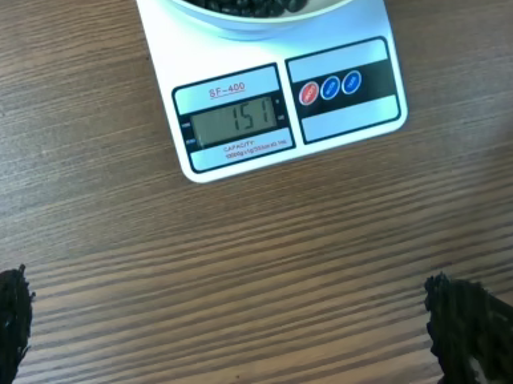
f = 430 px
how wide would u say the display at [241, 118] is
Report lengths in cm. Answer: 2.0 centimeters
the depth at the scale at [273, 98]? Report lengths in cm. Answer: 27.2 centimeters
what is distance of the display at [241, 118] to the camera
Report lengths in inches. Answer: 10.7 inches
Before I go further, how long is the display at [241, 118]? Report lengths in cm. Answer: 5.1 centimeters
